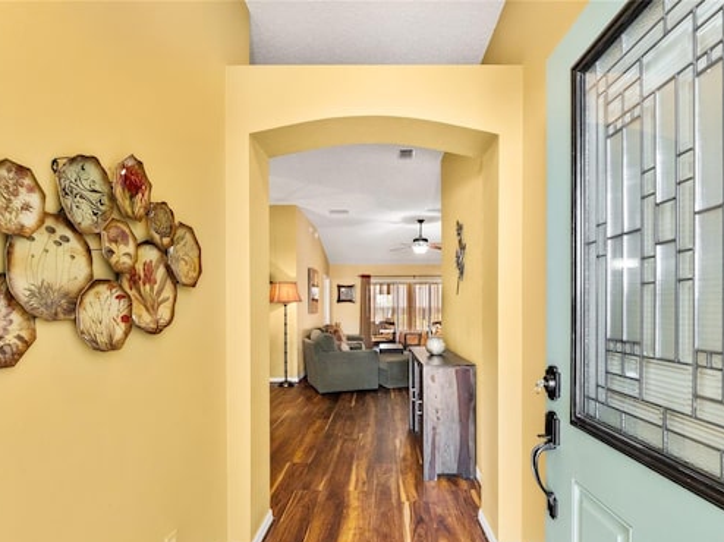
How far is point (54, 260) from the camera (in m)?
0.930
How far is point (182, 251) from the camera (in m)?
1.542
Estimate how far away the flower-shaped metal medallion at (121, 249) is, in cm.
115.4
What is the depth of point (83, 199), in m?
1.031
